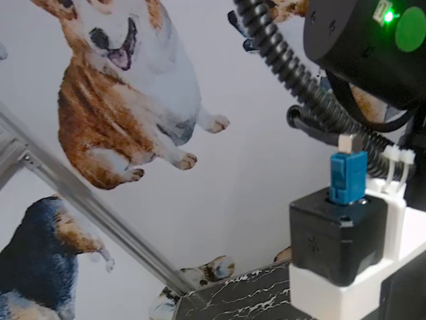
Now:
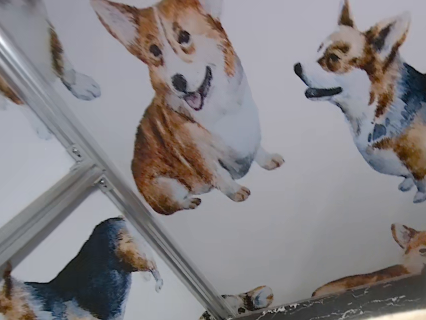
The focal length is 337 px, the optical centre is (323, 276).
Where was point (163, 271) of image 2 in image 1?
[113, 249]
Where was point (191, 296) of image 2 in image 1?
[147, 273]
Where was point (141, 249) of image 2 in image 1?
[84, 229]
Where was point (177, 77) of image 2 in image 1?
[96, 32]
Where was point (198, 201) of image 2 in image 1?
[141, 172]
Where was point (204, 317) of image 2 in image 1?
[164, 293]
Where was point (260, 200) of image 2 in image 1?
[207, 167]
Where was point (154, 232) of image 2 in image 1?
[96, 210]
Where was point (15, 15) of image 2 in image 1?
out of view
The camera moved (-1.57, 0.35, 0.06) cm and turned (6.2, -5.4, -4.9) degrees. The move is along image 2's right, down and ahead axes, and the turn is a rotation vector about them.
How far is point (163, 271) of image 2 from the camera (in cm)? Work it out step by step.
Match in image 1: (113, 249)
Lens distortion: small
With the camera's turn undone = (113, 249) rotated by (-6.2, 5.4, 4.9) degrees = (157, 270)
Disparity in x = 157 - 163 = -6 px, too small to triangulate
Estimated depth ≈ 76.5 cm
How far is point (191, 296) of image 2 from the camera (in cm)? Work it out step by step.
Match in image 1: (147, 273)
Lens distortion: small
With the camera's turn undone = (147, 273) rotated by (-6.2, 5.4, 4.9) degrees = (185, 296)
Disparity in x = 185 - 191 = -6 px, too small to triangulate
Estimated depth ≈ 83.1 cm
